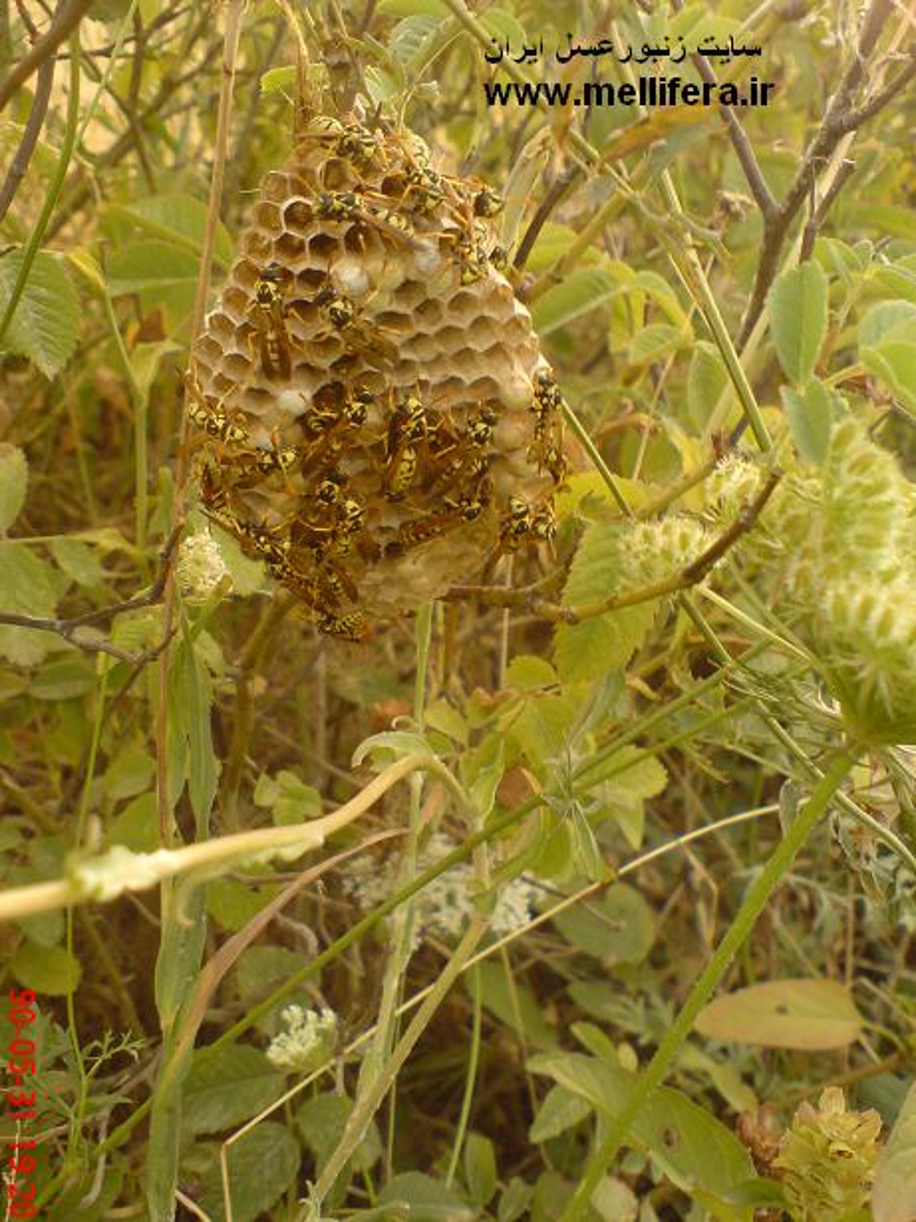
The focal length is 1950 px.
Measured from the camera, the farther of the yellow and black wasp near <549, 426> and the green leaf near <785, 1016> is the green leaf.
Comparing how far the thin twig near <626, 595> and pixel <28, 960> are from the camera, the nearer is the thin twig near <626, 595>.
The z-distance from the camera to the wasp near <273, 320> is 10.6 inches.
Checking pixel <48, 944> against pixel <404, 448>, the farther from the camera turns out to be pixel <48, 944>.
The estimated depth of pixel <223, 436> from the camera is 10.7 inches.
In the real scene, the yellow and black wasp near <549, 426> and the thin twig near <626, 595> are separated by 1.1 inches, point to point.
